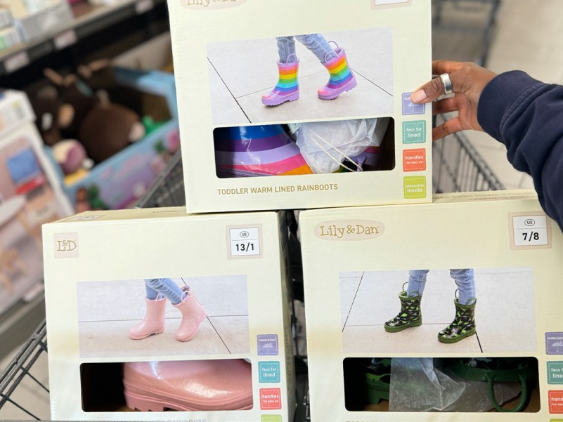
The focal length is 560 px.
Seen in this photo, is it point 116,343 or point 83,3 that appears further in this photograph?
point 83,3

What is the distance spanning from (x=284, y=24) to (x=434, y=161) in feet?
2.80

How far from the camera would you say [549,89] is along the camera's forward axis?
2.22 ft

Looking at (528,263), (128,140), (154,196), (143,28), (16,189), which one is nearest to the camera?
(528,263)

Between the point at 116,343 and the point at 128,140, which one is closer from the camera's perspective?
the point at 116,343

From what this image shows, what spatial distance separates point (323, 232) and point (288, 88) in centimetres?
20

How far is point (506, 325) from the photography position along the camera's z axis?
0.74 m

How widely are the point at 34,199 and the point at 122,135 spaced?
1.52ft

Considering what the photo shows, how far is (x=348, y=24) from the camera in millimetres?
713

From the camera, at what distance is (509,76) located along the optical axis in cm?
72

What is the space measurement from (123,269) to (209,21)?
1.18ft

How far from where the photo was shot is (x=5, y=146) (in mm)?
1898

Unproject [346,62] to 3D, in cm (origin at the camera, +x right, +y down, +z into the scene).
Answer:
(8, -19, 72)

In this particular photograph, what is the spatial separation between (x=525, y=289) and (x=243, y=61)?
48cm

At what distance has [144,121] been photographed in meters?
2.47

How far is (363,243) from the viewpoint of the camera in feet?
2.45

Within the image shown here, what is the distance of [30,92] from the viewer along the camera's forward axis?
7.81 feet

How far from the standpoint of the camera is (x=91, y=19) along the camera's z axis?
2.10m

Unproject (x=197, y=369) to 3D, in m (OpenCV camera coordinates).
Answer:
(-0.12, 0.23, 0.83)

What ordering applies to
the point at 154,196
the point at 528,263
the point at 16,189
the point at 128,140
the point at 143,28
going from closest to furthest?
the point at 528,263, the point at 154,196, the point at 16,189, the point at 128,140, the point at 143,28

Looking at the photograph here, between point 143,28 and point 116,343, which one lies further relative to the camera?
point 143,28

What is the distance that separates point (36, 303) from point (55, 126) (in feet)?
2.39

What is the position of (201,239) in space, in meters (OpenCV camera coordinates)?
(-0.11, 0.04, 0.78)
